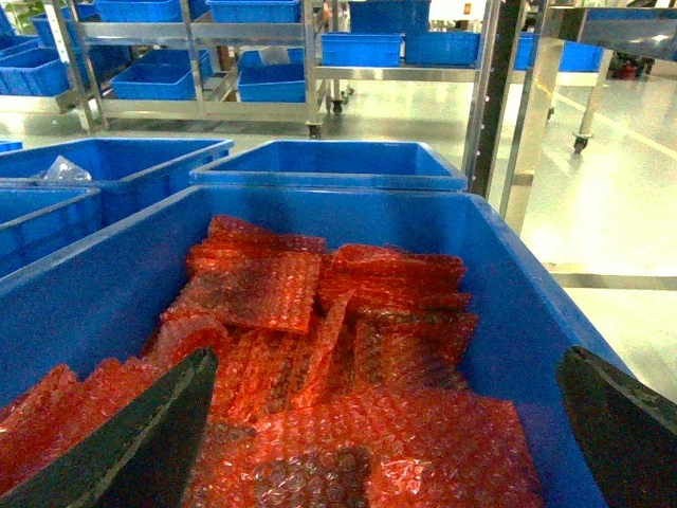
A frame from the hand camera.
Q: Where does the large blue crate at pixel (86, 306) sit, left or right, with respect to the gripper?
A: left
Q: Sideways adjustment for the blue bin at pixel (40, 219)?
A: left: 31.3 centimetres
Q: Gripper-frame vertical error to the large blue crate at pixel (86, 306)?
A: down: 11.4 centimetres
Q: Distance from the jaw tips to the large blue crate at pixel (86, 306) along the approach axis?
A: 17.4 centimetres
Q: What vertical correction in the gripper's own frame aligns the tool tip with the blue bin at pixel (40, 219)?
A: down: 10.0 centimetres
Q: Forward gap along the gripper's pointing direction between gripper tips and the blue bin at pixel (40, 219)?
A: 29.8 centimetres
